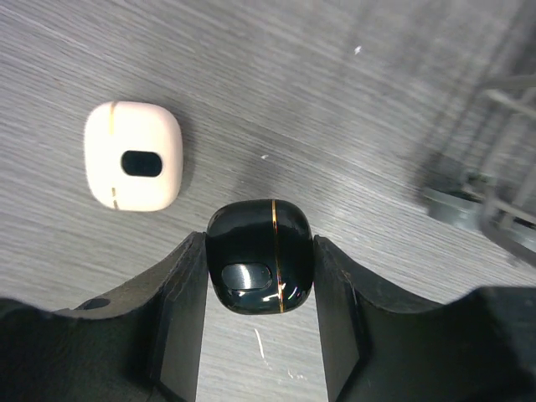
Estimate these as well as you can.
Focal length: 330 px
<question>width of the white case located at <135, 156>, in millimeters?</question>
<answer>The white case located at <135, 156>: about 44 millimeters.</answer>
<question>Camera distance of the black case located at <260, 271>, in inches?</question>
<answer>5.2 inches.</answer>
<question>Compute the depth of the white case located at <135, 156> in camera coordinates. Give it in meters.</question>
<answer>0.150 meters.</answer>
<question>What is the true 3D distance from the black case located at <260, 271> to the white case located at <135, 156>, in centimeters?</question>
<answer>About 7.8 centimeters.</answer>
